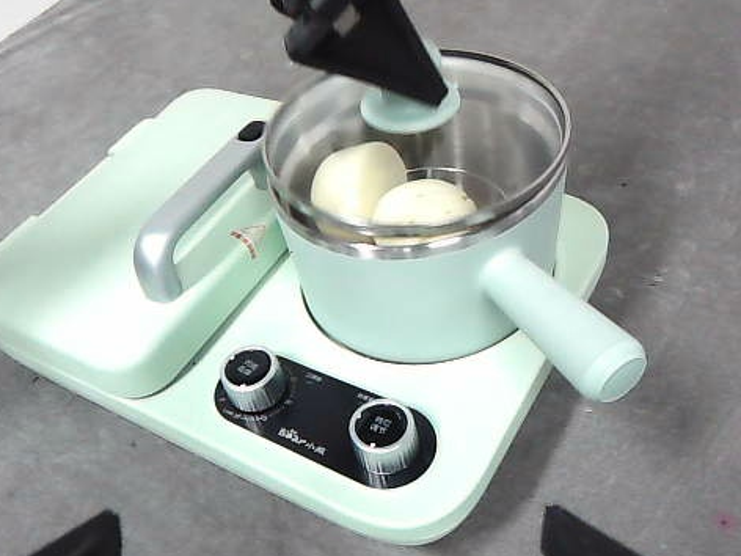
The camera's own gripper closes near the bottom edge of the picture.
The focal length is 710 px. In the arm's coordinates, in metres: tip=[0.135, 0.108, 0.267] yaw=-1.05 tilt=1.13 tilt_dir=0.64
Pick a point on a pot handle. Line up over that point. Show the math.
Pot handle: at (595, 355)
Going straight down, the gripper lands: below the picture
Gap right in the picture ≈ 0.082 m
Gap up in the picture ≈ 0.141 m
Picture right, in the arm's axes = (cos(yaw), sin(yaw)) = (cos(-1.05), sin(-1.05)) = (0.498, -0.867)
Picture up, in the arm's axes = (-sin(yaw), cos(yaw)) = (0.867, 0.498)
Move = gap right × picture right + gap up × picture up = 0.082 × (0.498, -0.867) + 0.141 × (0.867, 0.498) = (0.163, -0.001) m
Goal = tip + move = (0.135, 0.108) + (0.163, -0.001) = (0.298, 0.107) m
Length of the move = √(0.163² + (-0.001)²) = 0.163 m
Lined up to begin with (within 0.02 m)? 0.163 ≥ 0.02, so no
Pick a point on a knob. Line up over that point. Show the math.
Knob: at (255, 380)
Going straight down, the gripper lands: below the picture
Gap right in the picture ≈ -0.081 m
Gap up in the picture ≈ 0.190 m
Picture right, in the arm's axes = (cos(yaw), sin(yaw)) = (cos(-1.05), sin(-1.05)) = (0.498, -0.867)
Picture up, in the arm's axes = (-sin(yaw), cos(yaw)) = (0.867, 0.498)
Move = gap right × picture right + gap up × picture up = -0.081 × (0.498, -0.867) + 0.190 × (0.867, 0.498) = (0.124, 0.165) m
Goal = tip + move = (0.135, 0.108) + (0.124, 0.165) = (0.259, 0.273) m
Length of the move = √(0.124² + 0.165²) = 0.206 m
Lined up to begin with (within 0.02 m)? 0.206 ≥ 0.02, so no
